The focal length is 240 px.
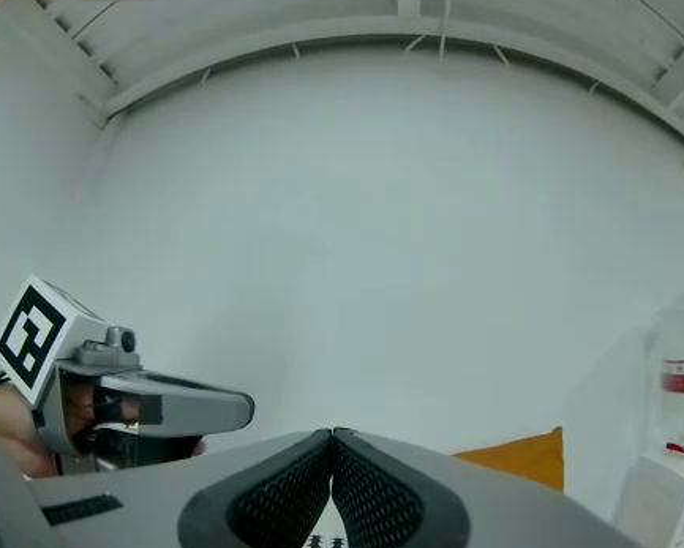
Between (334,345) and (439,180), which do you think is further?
(439,180)

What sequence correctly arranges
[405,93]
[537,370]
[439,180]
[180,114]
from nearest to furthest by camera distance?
[537,370], [439,180], [405,93], [180,114]

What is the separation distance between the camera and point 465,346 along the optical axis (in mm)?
619

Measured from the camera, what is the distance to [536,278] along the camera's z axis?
0.658m

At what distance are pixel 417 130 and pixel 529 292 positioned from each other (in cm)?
73.1

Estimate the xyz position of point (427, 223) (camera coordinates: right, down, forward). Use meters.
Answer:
(0.273, -0.167, 0.752)

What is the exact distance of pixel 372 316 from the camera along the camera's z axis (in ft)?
2.216

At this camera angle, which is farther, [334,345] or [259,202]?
[259,202]

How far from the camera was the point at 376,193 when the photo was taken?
2.647 feet

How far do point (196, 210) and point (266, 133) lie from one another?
1.464 feet

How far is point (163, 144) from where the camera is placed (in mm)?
1074

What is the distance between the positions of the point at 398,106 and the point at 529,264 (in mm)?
821

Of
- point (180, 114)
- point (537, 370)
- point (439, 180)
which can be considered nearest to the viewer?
point (537, 370)

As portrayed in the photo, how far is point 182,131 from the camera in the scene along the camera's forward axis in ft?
3.535

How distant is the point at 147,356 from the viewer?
2.315 feet

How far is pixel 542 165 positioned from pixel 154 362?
169.8 centimetres

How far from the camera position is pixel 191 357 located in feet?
2.261

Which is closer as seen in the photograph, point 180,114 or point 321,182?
point 321,182

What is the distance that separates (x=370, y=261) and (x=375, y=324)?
0.193 metres

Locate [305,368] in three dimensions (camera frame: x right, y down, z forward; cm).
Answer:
(-10.5, 27.2, 64.6)

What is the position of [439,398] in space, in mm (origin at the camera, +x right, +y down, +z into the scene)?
(276, 340, 580)

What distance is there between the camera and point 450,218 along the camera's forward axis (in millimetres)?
750

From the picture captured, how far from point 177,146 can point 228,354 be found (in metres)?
1.110
